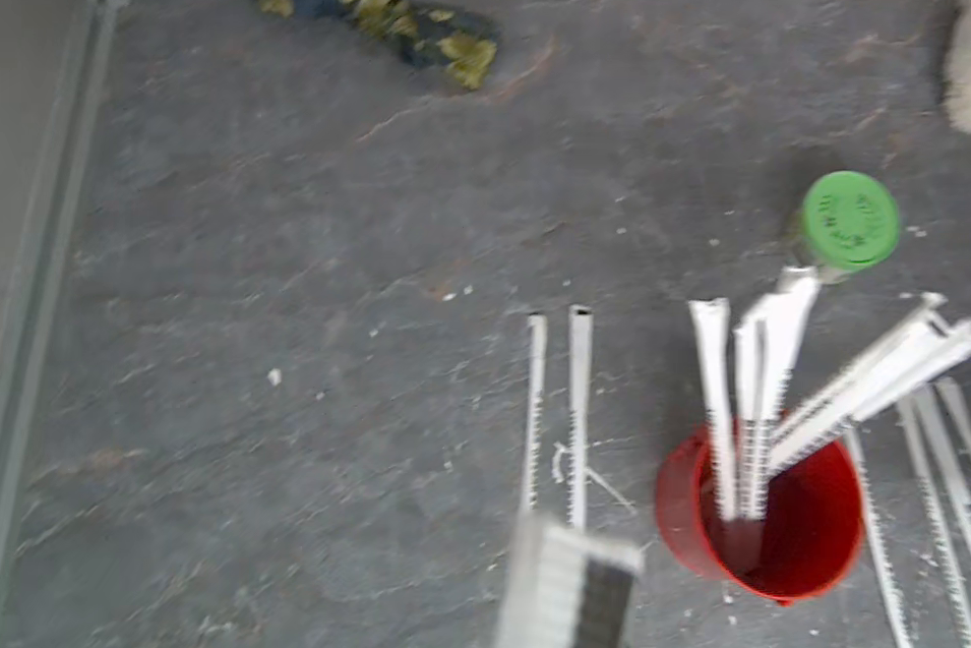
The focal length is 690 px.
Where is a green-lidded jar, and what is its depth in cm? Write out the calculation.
Location: (849, 214)
Edges: (797, 245), (891, 199)
Apparent size = √((891 - 797)² + (245 - 199)²) = 105 px
Physical size ≈ 7.6 cm
Distance from the camera = focal length · physical size / apparent size = 690 · 7.6 / 105 = 49.9 cm
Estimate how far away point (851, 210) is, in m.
0.488
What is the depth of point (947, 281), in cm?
53.3
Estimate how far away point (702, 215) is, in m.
0.533
